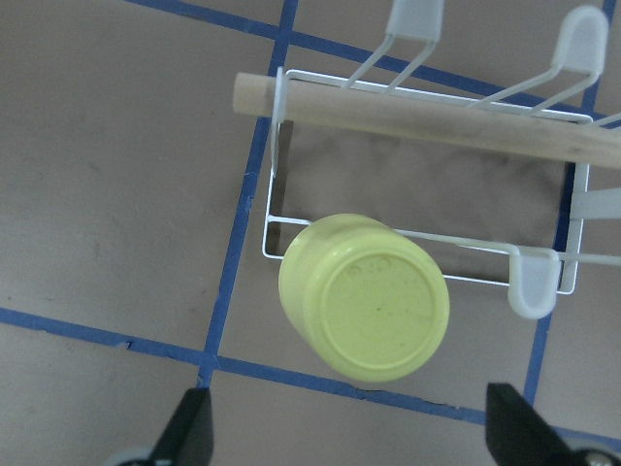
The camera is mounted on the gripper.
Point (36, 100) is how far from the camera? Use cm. 31.1 cm.
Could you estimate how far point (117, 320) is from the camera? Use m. 0.317 m.
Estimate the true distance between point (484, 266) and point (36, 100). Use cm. 33.9 cm.
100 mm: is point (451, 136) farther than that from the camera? Yes.
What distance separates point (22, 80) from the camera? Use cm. 31.1 cm.
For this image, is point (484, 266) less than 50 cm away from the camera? Yes.
